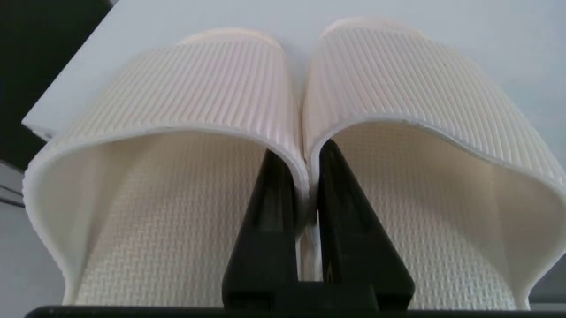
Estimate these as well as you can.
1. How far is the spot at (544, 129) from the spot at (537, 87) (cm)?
approximately 4.5 centimeters
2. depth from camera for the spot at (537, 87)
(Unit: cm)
approximately 26.5 centimeters
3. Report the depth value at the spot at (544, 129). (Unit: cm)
approximately 24.7 centimeters
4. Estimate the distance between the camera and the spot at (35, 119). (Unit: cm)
approximately 25.7 centimeters
